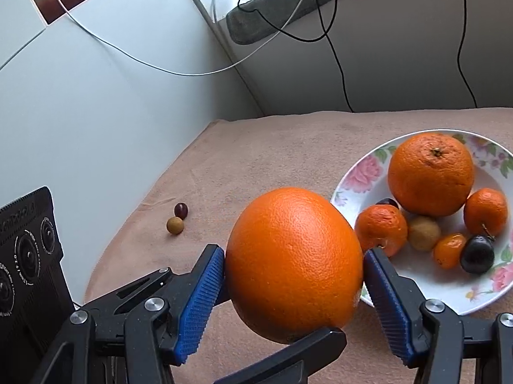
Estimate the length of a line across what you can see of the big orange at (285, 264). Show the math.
Actual span ~ 5.8 cm
Endpoints: (226, 283), (359, 242)
Apparent span = sqrt((359 - 226)**2 + (283 - 242)**2) = 139 px
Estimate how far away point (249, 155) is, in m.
0.41
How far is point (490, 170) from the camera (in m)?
0.19
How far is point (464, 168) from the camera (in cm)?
17.1
